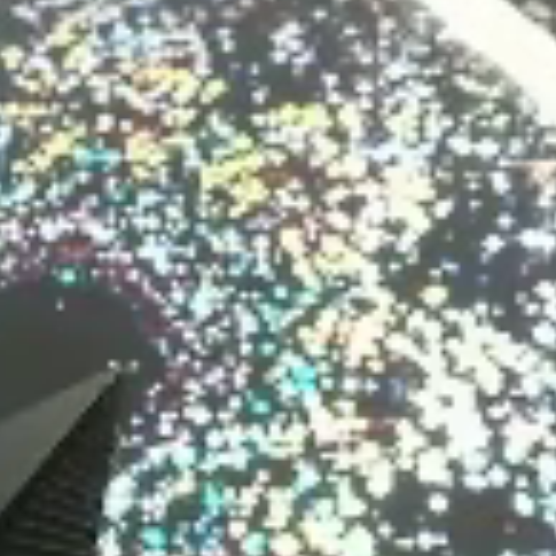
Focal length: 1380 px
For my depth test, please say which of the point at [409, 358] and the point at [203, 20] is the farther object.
the point at [203, 20]
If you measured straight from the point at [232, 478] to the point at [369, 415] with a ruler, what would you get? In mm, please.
~72 mm
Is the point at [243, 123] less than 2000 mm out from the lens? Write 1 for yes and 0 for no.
1
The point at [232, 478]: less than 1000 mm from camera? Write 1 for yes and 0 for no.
1
